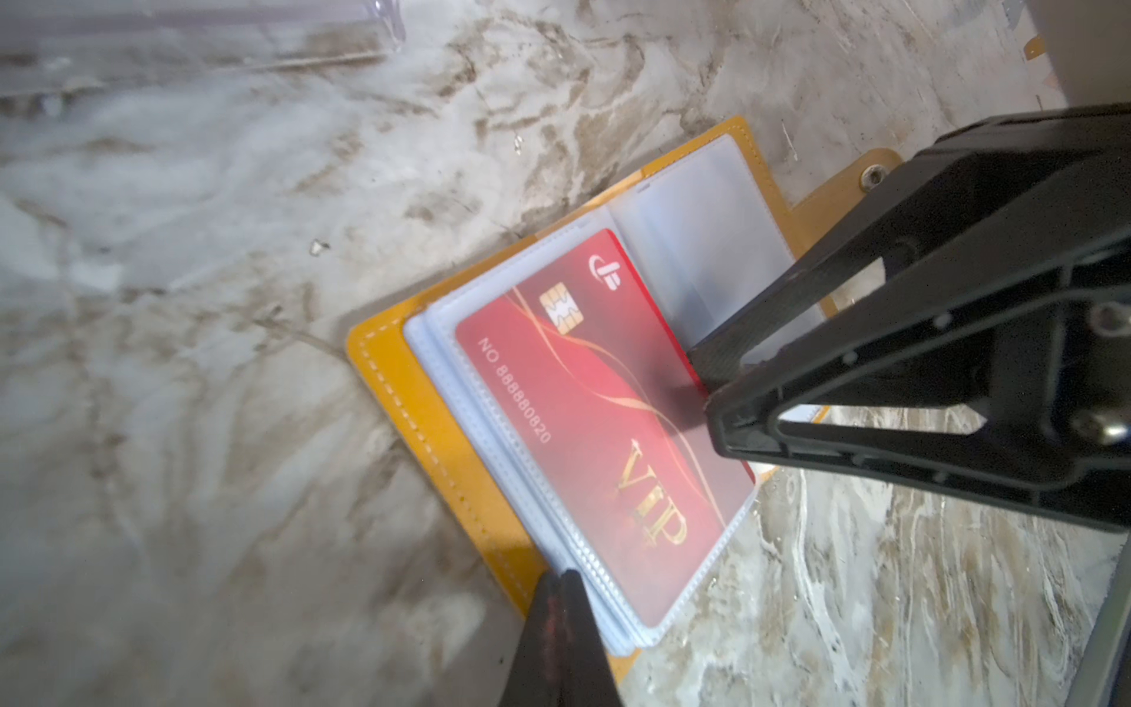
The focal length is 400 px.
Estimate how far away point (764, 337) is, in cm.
11.2
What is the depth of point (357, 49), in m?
0.102
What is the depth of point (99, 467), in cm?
7.0
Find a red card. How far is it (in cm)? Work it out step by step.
Pixel: (571, 347)
Edge pixels: (529, 277), (707, 555)
Size in the image = √((707 - 529)² + (555 - 277)²) = 330 px
Actual size ≈ 8.5 cm
Depth = focal length × actual size / size in the image = 400 × 8.5 / 330 = 10.3 cm
